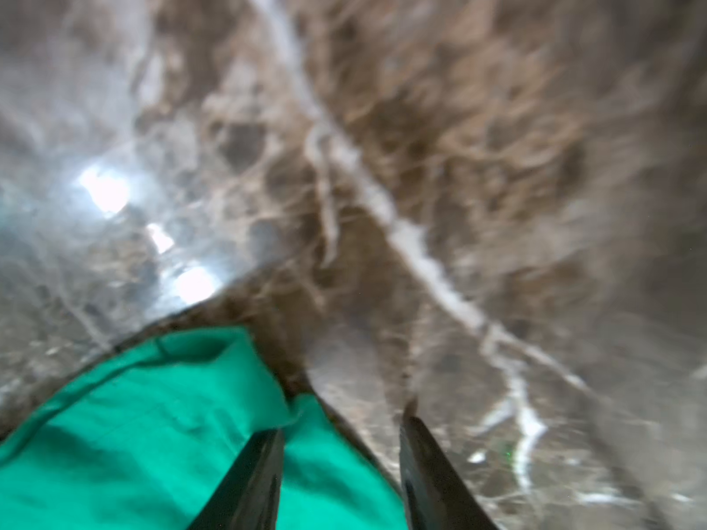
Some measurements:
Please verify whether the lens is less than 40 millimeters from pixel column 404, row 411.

no

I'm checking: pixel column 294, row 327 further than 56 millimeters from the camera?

yes

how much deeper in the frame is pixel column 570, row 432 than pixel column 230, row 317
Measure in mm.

33

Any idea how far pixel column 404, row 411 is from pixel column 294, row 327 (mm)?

46

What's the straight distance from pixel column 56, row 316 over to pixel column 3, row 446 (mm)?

55

